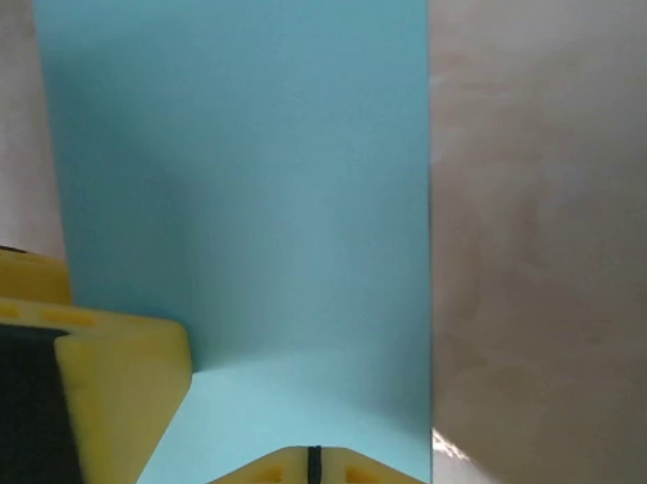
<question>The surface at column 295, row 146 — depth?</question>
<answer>10.9 centimetres</answer>
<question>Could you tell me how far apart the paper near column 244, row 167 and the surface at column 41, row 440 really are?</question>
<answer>6.4 centimetres</answer>
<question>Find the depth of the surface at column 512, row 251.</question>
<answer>8.7 centimetres</answer>
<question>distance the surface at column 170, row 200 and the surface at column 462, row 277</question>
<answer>6.9 centimetres</answer>
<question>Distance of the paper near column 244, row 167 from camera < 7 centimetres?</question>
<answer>No</answer>
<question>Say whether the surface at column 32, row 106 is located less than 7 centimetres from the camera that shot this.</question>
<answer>No</answer>
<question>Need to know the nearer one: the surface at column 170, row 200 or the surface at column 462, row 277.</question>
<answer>The surface at column 462, row 277</answer>
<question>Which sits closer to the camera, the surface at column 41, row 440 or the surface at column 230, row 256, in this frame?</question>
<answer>The surface at column 41, row 440</answer>
